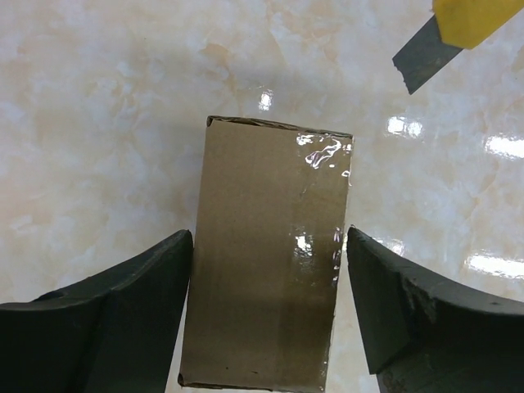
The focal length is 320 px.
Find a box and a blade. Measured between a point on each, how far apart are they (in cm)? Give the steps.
Box: pixel (270, 270), depth: about 12.9 cm
Blade: pixel (422, 59), depth: about 10.2 cm
Gap across the image: about 8.8 cm
Depth gap = 12.9 - 10.2 = 2.7 cm
Straight-line distance = sqrt(gap across the image^2 + depth gap^2) = sqrt(8.8^2 + 2.7^2) = 9.2 cm
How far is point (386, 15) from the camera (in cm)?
23.9
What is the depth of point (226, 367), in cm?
12.9
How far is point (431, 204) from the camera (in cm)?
24.1
